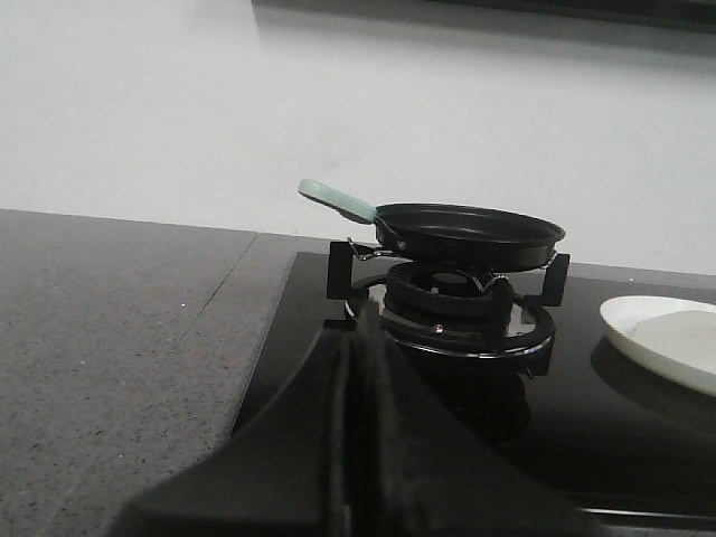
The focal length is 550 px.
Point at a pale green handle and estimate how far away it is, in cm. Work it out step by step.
Position in the image: (336, 200)
Edges: (299, 183), (375, 219)
Size in the image = sqrt((375 - 299)^2 + (219 - 183)^2) = 84 px
True size ≈ 6.8 cm
Distance = focal length * true size / size in the image = 550 * 6.8 / 84 = 44.5 cm
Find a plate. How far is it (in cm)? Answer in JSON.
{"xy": [643, 323], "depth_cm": 49.6}
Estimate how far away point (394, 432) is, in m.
0.08
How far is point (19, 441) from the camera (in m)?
0.28
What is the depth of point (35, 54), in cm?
67.5
